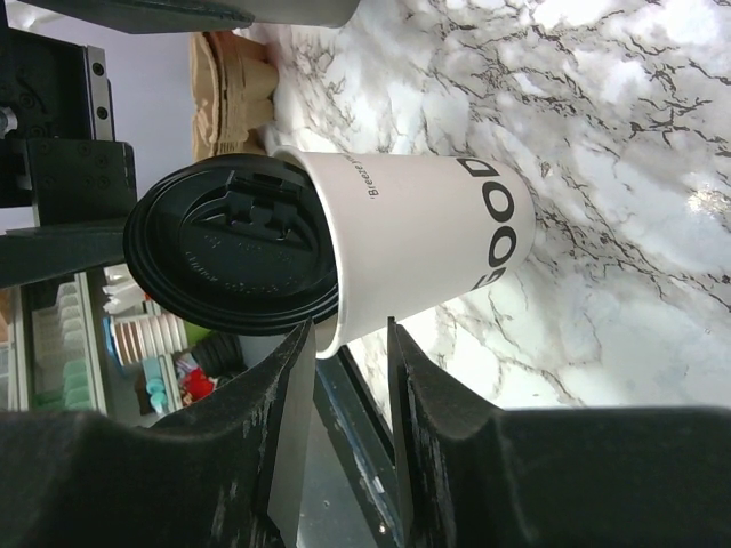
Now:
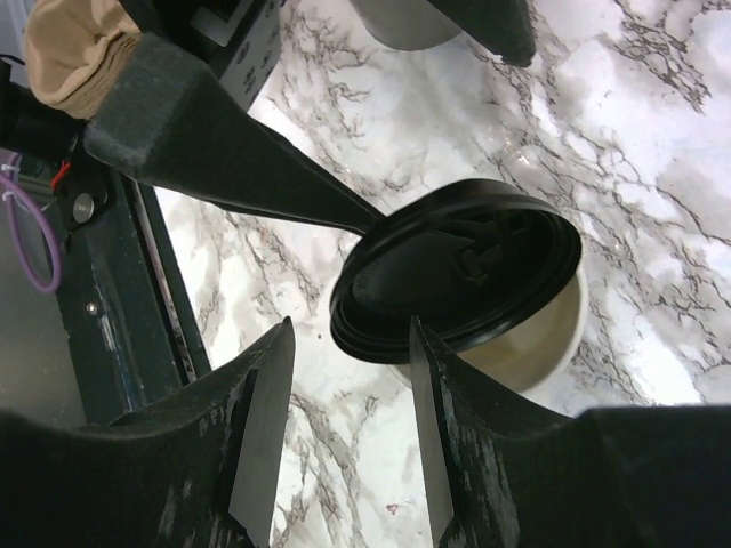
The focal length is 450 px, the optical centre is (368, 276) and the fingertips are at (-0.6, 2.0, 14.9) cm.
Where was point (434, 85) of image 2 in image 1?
[372, 34]
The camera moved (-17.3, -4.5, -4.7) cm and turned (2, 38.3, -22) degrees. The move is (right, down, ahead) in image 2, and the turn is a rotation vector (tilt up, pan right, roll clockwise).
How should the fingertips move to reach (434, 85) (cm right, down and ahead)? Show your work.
Same point in image 1: (372, 34)
Lens distortion: small
Without the rotation = (372, 34) rotated by (-2, -38.3, 22) degrees = (150, -26)
Shift in x = 150 − 434 = -284 px
Pixels from centre = 150 − 368 = -218 px
Depth = (focal length × move right − pixels from centre × move ahead) ÷ shift = (450 × (-17.3) − (-218) × (-4.7)) ÷ (-284) = (-7785 − 1024.6) ÷ (-284) = -8809.6 ÷ (-284) = 31.0 cm
Right of the camera ≈ 4.6 cm
Down from the camera ≈ -13.3 cm
Offset = (right, down, depth) − fingertips = (4.6, -13.3, 31.0) − (-0.6, 2.0, 14.9) = (5.2, -15.3, 16.1) cm
Between the fingers? no
